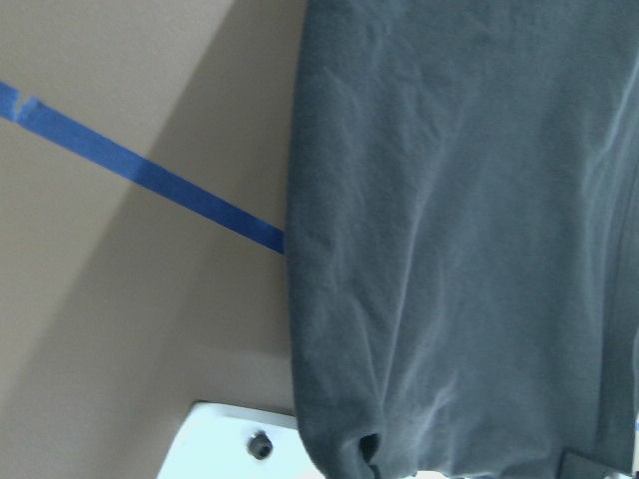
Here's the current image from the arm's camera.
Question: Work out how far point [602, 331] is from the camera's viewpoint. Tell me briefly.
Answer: Estimated at 343 millimetres.

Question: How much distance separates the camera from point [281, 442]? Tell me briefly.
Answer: Depth: 235 millimetres.

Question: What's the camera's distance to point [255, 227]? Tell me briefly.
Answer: Depth: 207 millimetres.

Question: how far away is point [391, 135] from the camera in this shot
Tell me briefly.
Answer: Roughly 213 millimetres from the viewpoint.

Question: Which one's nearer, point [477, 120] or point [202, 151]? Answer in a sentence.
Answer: It's point [202, 151].

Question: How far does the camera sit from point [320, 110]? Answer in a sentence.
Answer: It's about 195 millimetres away.

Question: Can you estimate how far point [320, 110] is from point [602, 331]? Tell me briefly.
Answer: About 284 millimetres.

